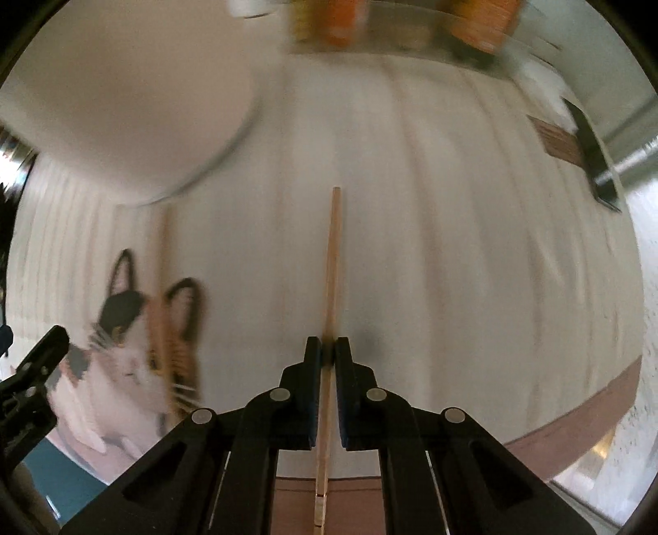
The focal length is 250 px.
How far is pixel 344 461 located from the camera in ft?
0.48

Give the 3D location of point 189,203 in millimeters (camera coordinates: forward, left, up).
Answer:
(173, 115, 62)

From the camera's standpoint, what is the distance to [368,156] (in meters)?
0.18

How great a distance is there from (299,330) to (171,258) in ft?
0.39

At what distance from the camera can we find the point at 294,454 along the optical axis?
14.8cm

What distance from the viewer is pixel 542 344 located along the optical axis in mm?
156

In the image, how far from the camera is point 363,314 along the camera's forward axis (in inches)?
6.54

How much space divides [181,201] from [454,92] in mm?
287

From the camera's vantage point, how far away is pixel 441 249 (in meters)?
0.17

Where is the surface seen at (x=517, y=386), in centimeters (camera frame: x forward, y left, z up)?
(15.3, -15.4, -8.8)

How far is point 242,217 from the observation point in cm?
17.3

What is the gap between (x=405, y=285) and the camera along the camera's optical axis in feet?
0.55

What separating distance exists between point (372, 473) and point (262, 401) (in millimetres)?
134

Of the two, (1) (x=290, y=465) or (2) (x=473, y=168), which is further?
(2) (x=473, y=168)

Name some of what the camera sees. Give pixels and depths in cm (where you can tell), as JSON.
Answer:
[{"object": "white utensil holder", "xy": [123, 103]}, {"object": "cream striped mat", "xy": [452, 246], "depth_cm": 16.9}, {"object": "wooden chopstick", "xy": [332, 263], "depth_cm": 16.6}]

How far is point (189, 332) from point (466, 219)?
0.23 metres
